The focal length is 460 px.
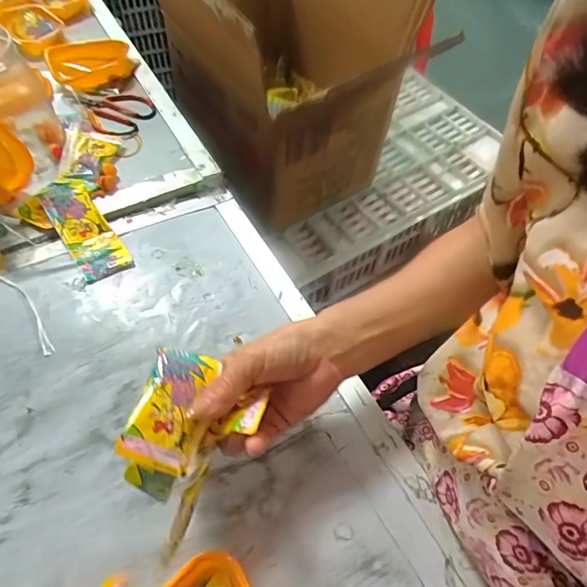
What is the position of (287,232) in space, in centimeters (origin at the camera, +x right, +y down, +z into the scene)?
(-1.1, -10.8, 80.6)

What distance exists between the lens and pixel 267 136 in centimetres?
66.8

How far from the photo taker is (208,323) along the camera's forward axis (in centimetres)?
44.1

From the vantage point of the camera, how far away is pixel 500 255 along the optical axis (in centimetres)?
33.0

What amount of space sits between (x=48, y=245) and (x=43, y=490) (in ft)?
0.783

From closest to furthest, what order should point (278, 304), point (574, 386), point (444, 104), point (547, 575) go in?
point (574, 386)
point (547, 575)
point (278, 304)
point (444, 104)

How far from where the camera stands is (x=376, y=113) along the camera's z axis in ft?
2.343

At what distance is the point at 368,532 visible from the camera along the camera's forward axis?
0.359m

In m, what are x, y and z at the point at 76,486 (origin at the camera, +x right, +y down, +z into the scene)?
(-0.171, 0.152, 0.361)

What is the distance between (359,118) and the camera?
69.2cm

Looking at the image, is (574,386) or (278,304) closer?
(574,386)

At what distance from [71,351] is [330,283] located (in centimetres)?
49.7

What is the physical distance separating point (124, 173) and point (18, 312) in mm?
196

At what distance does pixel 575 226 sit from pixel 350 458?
0.840 ft

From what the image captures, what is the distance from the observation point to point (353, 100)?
651mm

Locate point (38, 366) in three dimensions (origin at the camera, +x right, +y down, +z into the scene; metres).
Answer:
(-0.226, 0.065, 0.406)

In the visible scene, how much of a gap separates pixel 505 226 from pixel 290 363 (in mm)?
174

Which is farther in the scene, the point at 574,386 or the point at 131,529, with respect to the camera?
the point at 131,529

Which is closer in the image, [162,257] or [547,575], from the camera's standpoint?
[547,575]

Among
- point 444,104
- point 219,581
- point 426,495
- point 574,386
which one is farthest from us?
point 444,104

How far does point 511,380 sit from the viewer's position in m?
0.256

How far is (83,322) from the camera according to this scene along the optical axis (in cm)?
43.1

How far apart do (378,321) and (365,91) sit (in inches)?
16.98
